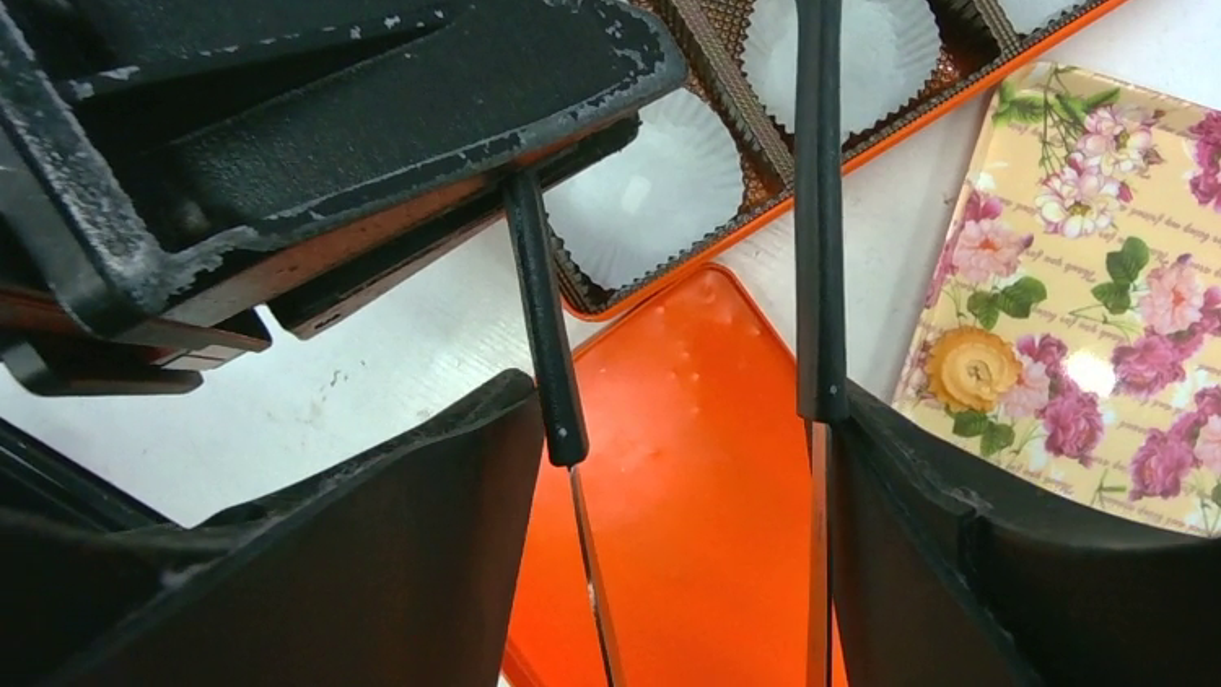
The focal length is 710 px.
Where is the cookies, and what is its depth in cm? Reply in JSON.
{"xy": [972, 367], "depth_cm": 33.4}
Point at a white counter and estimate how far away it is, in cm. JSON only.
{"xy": [358, 378], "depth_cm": 34.8}
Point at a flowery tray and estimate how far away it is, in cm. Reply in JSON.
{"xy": [1140, 134], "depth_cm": 33.0}
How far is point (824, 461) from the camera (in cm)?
12.4
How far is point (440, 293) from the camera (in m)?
0.34
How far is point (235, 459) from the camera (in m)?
0.35
